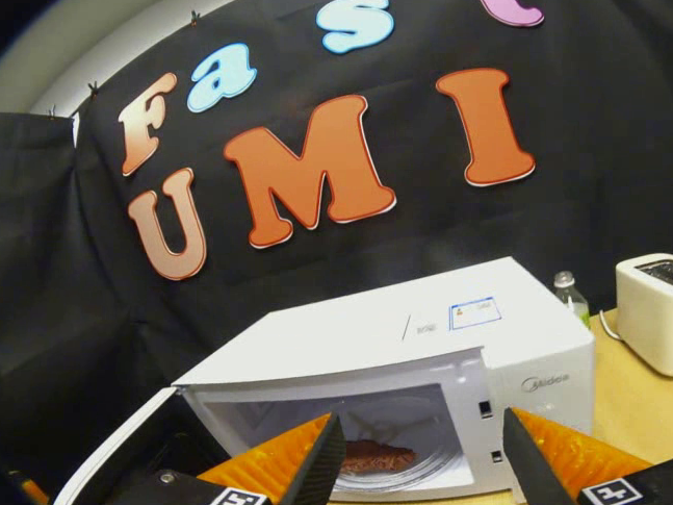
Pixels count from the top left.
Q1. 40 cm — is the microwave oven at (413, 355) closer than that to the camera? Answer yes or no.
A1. yes

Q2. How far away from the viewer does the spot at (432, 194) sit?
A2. 69.0 cm

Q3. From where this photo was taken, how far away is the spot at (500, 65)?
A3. 60.6 cm

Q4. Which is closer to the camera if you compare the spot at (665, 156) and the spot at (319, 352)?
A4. the spot at (319, 352)

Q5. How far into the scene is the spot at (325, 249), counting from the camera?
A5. 76.5 cm

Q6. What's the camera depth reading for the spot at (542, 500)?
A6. 6.5 cm

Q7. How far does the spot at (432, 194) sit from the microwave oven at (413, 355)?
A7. 52.1 cm

